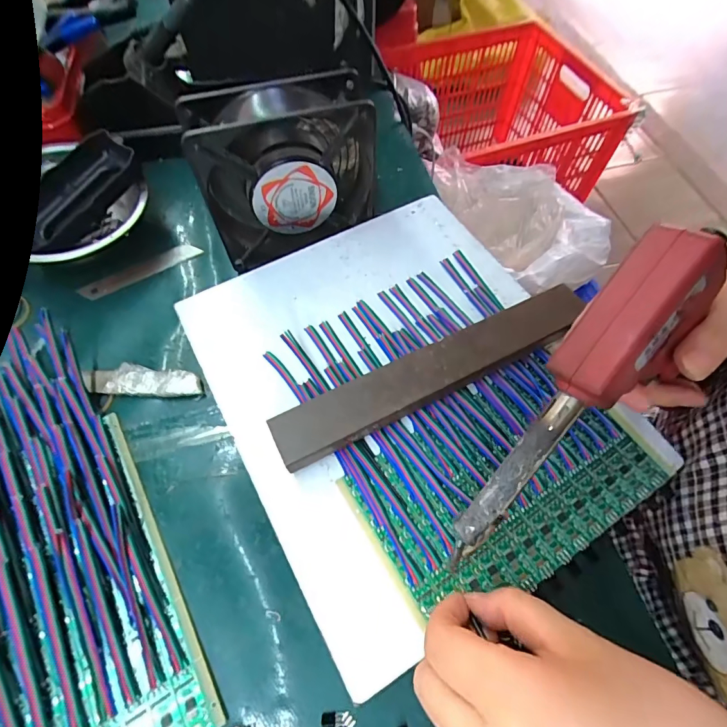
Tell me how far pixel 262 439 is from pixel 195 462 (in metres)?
0.060

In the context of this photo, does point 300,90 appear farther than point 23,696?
Yes

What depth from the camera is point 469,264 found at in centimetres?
30.1

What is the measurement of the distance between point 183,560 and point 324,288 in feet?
0.639

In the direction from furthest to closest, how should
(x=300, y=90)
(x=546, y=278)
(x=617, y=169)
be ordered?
(x=617, y=169) → (x=546, y=278) → (x=300, y=90)

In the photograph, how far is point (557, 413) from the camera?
0.185 meters

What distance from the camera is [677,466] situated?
237mm

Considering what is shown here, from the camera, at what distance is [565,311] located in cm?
26.2

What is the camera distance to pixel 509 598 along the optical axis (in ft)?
0.603

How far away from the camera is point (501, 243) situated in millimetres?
711

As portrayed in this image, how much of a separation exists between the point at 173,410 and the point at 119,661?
5.62 inches

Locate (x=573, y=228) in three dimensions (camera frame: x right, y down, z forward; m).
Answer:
(0.401, -0.256, 0.792)

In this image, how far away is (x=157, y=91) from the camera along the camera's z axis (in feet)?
1.180

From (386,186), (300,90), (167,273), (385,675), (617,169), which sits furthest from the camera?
(617,169)

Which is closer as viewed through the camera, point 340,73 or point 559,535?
point 559,535

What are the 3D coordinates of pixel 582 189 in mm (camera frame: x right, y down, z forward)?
(662, -526, 1260)

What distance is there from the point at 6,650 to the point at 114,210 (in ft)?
1.058

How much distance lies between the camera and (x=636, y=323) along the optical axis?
17.0cm

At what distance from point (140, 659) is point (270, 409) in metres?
0.146

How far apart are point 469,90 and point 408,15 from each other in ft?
1.360

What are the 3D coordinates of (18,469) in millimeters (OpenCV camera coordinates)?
(-208, 64, 251)

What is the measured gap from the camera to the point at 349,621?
203 mm

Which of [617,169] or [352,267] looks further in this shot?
[617,169]
